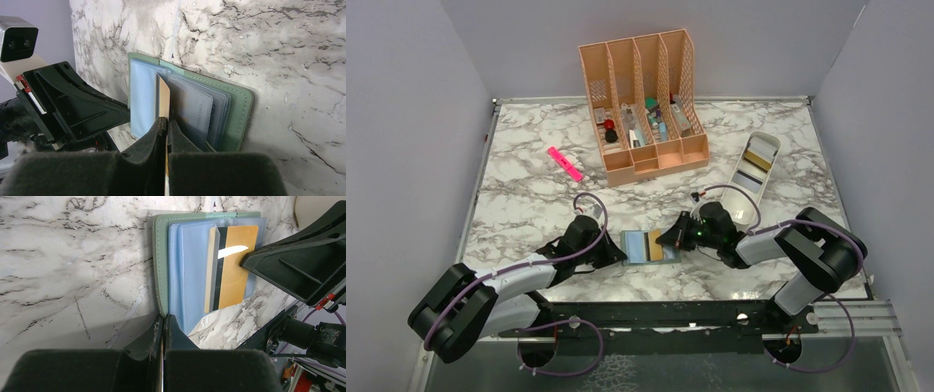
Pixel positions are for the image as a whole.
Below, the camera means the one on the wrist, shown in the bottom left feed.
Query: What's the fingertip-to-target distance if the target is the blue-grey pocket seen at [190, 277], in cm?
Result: around 3.9 centimeters
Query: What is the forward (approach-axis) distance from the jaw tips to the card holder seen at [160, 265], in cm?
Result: around 1.5 centimeters
